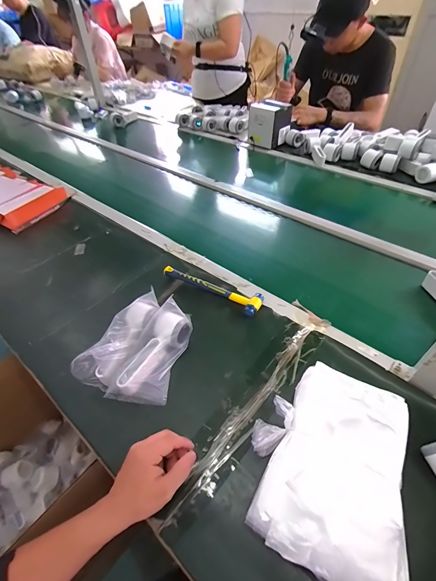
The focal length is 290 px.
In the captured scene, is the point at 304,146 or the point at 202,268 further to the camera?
the point at 304,146

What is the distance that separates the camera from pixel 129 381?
478 millimetres

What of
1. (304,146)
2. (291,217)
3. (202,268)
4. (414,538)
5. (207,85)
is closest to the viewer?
(414,538)

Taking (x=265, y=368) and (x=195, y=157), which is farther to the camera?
(x=195, y=157)

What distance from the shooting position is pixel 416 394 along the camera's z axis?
47.7 cm

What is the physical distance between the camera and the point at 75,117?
7.123ft

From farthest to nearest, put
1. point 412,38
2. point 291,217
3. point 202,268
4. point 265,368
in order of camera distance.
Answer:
point 412,38 → point 291,217 → point 202,268 → point 265,368

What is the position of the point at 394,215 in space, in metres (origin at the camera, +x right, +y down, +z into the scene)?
(1.202, -0.511, 1.992)

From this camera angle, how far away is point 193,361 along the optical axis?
0.55 metres

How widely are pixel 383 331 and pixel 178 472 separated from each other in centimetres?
51.2

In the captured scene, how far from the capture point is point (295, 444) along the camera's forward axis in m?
0.39

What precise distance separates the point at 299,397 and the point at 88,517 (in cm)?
31.6

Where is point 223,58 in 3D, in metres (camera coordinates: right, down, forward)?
(0.028, -1.181, 1.486)

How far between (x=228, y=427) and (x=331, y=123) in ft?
4.44

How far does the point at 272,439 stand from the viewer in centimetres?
41.9

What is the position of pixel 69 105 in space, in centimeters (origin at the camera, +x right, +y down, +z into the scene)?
(-116.8, -145.7, 230.7)

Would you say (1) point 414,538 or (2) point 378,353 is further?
(2) point 378,353

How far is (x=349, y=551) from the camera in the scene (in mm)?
318

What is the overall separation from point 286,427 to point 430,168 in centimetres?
96.5

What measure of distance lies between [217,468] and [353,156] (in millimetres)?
1119

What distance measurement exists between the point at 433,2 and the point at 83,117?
84.74 inches

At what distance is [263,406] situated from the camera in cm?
48.1

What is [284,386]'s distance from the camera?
50.2 centimetres
